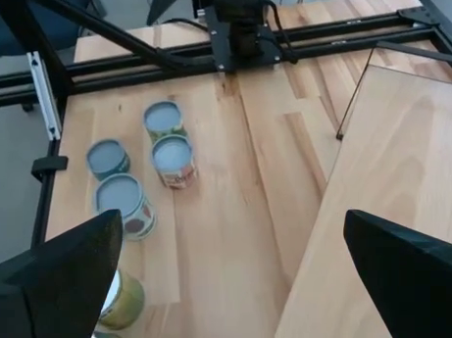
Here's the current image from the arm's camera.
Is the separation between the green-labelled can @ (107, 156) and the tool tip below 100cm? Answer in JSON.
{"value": true}
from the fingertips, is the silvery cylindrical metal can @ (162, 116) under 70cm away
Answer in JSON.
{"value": true}
